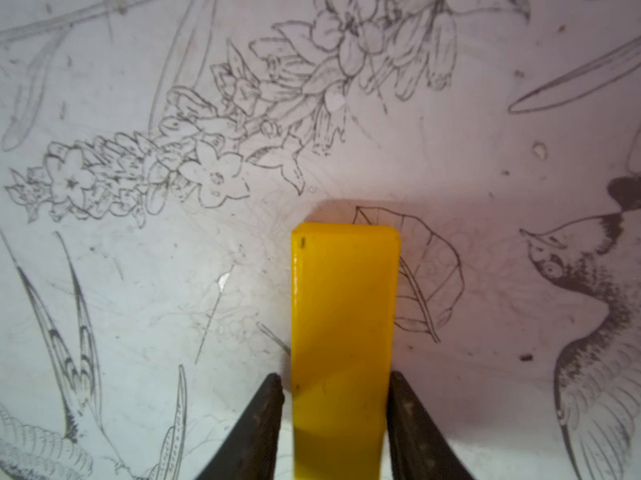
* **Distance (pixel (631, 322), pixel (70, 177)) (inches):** 7.5
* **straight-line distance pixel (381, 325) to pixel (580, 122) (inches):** 3.0
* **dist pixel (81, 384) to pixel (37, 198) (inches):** 2.8
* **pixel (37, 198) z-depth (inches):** 3.9
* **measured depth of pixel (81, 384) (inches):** 4.6
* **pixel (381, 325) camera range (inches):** 3.0
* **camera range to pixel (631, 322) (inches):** 3.2
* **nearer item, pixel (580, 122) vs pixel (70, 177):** pixel (580, 122)
